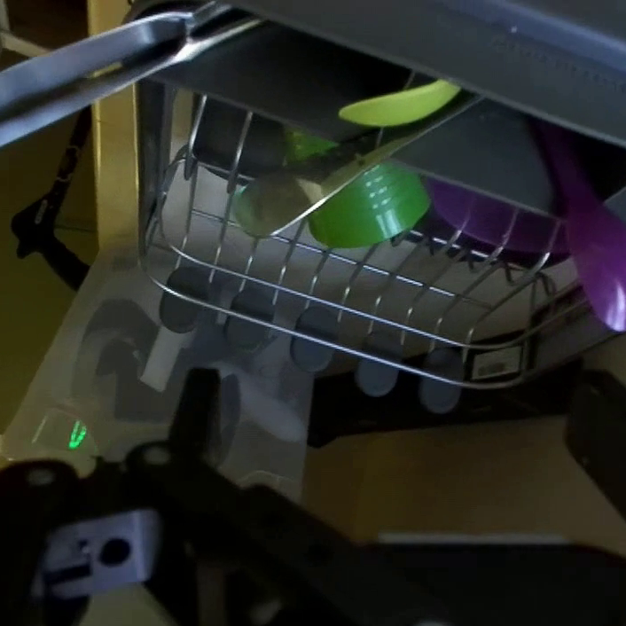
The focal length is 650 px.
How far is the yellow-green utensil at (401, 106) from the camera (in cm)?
21.5
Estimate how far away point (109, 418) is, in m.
0.639
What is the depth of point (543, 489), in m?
0.722
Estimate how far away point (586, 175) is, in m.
0.265
